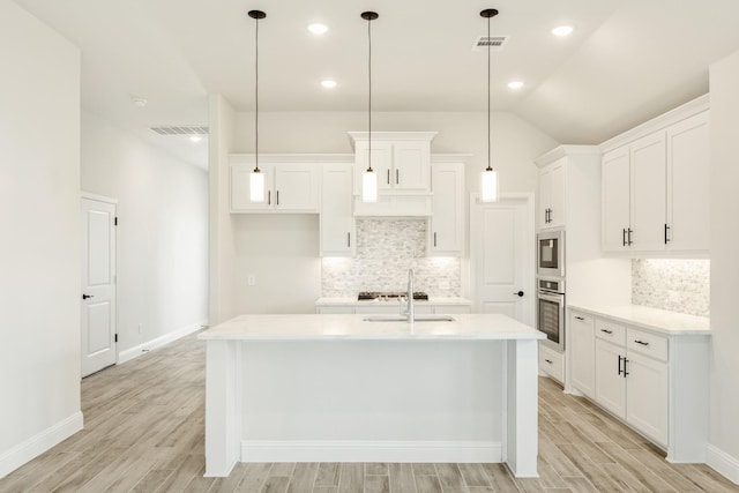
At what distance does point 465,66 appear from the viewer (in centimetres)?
432

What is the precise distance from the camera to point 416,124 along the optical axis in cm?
570

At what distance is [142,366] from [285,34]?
4.41m

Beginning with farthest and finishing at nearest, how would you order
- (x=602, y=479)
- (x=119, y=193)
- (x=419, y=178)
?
(x=119, y=193) > (x=419, y=178) > (x=602, y=479)

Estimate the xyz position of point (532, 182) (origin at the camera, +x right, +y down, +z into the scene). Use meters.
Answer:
(1.89, -0.73, 5.67)

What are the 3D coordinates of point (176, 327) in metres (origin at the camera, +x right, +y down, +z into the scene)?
(-3.11, 1.30, 7.90)

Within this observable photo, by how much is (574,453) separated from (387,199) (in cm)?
291

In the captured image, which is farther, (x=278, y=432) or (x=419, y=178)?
(x=419, y=178)

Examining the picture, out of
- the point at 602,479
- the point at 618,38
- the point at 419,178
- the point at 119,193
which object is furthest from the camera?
the point at 119,193

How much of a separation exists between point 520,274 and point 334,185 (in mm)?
2348

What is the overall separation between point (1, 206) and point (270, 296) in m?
2.94

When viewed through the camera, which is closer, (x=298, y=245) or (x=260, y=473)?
(x=260, y=473)

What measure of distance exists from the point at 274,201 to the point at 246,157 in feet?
1.82

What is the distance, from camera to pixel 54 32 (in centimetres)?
357

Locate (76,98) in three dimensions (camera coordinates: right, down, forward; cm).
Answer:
(-228, -115, 382)

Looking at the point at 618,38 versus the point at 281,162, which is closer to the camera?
the point at 618,38

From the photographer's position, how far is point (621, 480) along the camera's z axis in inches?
118

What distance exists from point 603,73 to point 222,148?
145 inches

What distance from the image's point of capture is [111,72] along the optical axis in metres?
4.40

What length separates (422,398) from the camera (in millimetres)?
3301

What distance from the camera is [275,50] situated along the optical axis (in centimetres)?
397

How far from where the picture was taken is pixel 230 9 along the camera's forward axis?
3287 mm

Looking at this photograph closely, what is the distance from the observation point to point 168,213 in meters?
7.62
